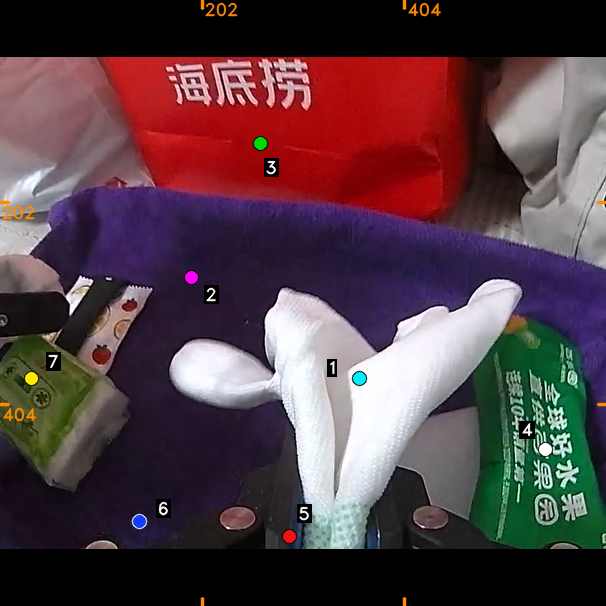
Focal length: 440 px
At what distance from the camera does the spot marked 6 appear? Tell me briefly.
Around 16.0cm.

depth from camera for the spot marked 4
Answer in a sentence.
I'd say 11.7cm.

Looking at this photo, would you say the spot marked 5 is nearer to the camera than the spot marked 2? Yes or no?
yes

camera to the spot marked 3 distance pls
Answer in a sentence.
The depth is 23.9cm.

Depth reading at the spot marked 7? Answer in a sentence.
It's about 17.5cm away.

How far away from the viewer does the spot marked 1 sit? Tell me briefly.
Close to 11.3cm.

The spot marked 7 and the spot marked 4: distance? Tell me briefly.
About 21.0cm.

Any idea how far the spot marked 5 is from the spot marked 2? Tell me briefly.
About 18.8cm, straight-line.

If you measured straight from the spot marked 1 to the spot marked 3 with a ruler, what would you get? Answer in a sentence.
My estimate is 17.2cm.

